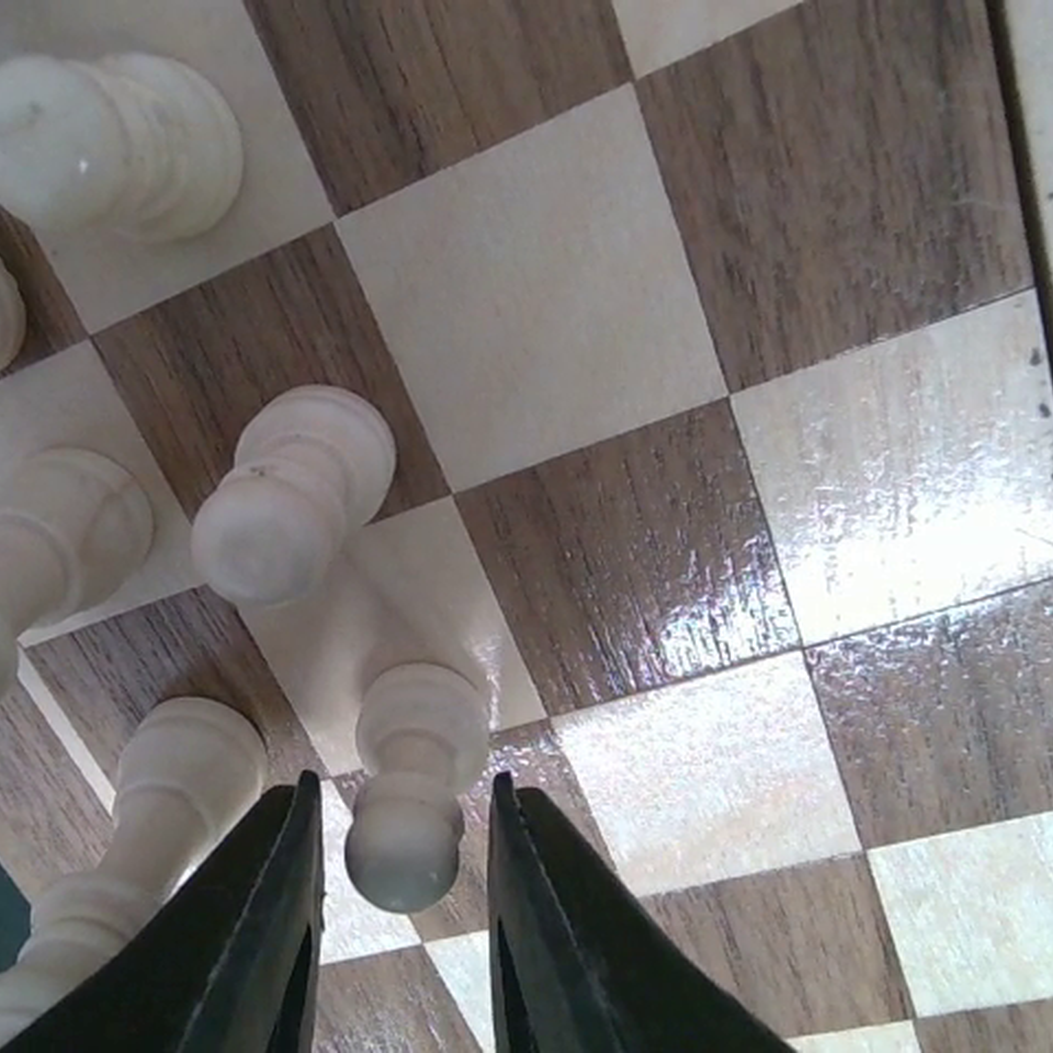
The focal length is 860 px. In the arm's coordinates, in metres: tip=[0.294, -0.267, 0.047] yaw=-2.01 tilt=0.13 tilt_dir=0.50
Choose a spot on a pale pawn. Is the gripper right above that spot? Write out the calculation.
Pale pawn: pixel (420, 736)
Spot straight below the gripper: (408, 829)
Gap right in the picture ≈ 0.001 m
Gap up in the picture ≈ 0.009 m
Picture right, in the arm's axes = (cos(yaw), sin(yaw)) = (cos(-2.01), sin(-2.01)) = (-0.425, -0.905)
Picture up, in the arm's axes = (-sin(yaw), cos(yaw)) = (0.905, -0.425)
Move = gap right * picture right + gap up * picture up = 0.001 * (-0.425, -0.905) + 0.009 * (0.905, -0.425) = (0.008, -0.005) m
New position = tip + move = (0.294, -0.267) + (0.008, -0.005) = (0.302, -0.272) m
Distance to move = sqrt(0.008^2 + (-0.005)^2) = 0.009 m
Lined up (within 0.02 m)? 0.009 < 0.02, so yes
